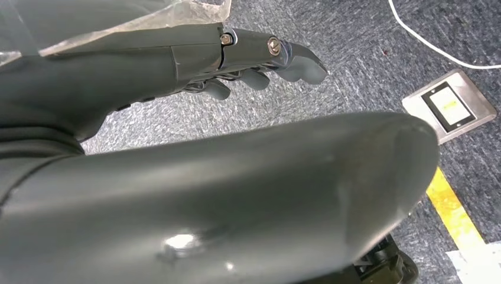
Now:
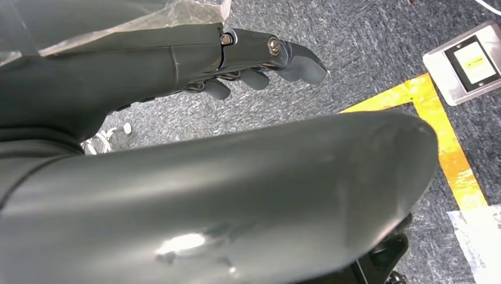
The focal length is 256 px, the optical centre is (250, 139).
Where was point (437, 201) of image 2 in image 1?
[435, 241]
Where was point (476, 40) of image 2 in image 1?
[447, 85]
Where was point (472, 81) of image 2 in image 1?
[450, 123]
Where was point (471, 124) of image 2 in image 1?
[455, 162]
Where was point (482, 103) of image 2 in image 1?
[463, 143]
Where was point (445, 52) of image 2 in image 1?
[422, 96]
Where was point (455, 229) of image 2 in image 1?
[457, 270]
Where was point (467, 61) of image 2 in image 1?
[443, 104]
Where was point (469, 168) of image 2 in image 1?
[460, 206]
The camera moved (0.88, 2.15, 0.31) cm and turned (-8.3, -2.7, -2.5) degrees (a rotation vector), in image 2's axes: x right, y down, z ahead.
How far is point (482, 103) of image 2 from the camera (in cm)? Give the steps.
In image 1: (463, 143)
Lens distortion: small
Corrected for the turn = (463, 143) rotated by (8.3, 2.7, 2.5) degrees = (486, 115)
Parallax in y = 115 - 103 = 12 px
Pixels from centre = 115 - 139 = -24 px
Depth = (focal length × move down - pixels from centre × move ahead) / parallax = (256 × 2.15 - (-24) × 0.31) / 12 = (550.4 - (-7.44)) / 12 = 557.84 / 12 = 46.5 cm
